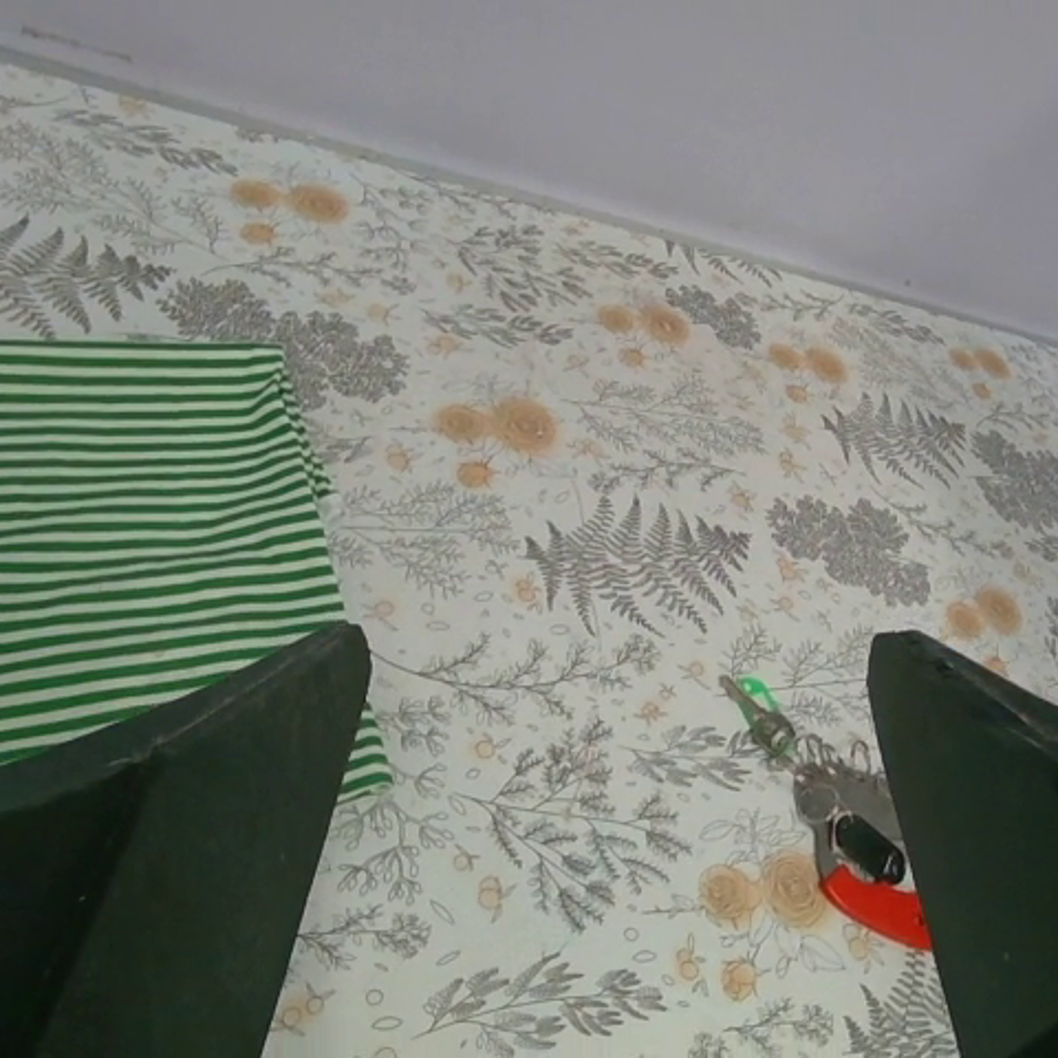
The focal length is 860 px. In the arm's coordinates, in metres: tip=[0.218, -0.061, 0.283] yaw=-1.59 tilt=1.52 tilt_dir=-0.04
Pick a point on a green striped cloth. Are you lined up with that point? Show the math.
Green striped cloth: at (128, 545)
Going straight down, the gripper lands at: (374, 952)
Gap right in the image ≈ -0.142 m
Gap up in the image ≈ 0.162 m
Image right, in the arm's axes = (cos(yaw), sin(yaw)) = (cos(-1.59), sin(-1.59)) = (-0.019, -1.000)
Image up, in the arm's axes = (-sin(yaw), cos(yaw)) = (1.000, -0.019)
Move = gap right × image right + gap up × image up = -0.142 × (-0.019, -1.000) + 0.162 × (1.000, -0.019) = (0.165, 0.139) m
Goal = tip + move = (0.218, -0.061) + (0.165, 0.139) = (0.383, 0.078) m
Distance to move = √(0.165² + 0.139²) = 0.216 m
Lined up (within 0.02 m)? 0.216 ≥ 0.02, so no
